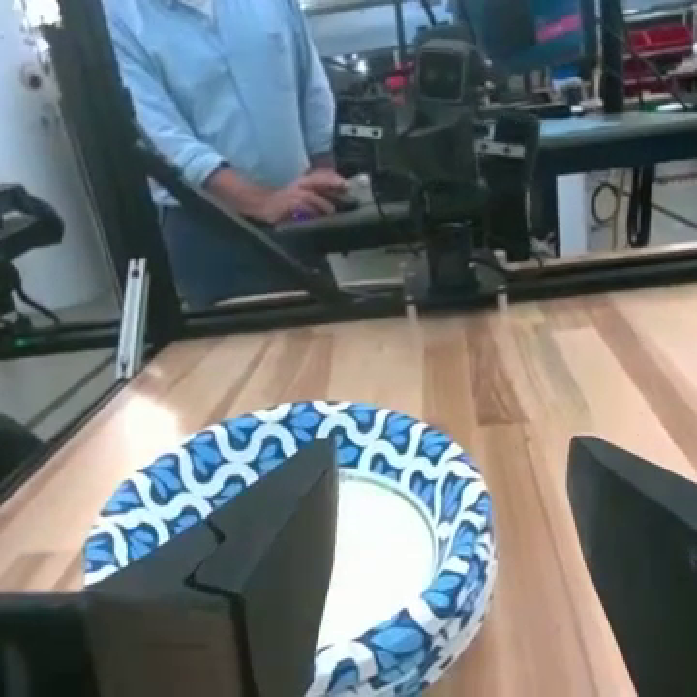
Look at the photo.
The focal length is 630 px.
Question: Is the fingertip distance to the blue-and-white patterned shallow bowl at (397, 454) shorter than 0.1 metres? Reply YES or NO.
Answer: NO

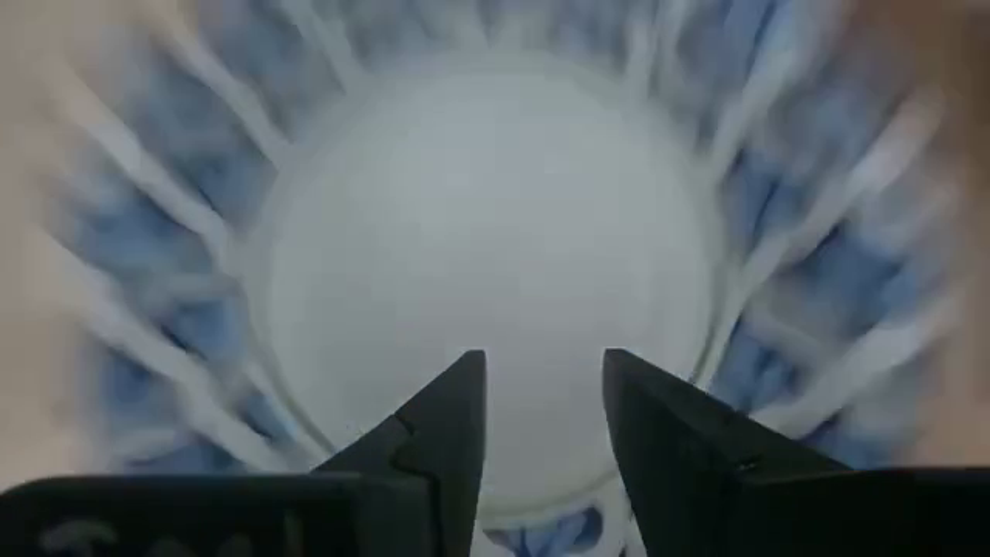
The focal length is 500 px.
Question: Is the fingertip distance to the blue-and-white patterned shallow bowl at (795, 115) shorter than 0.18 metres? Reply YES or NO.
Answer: YES

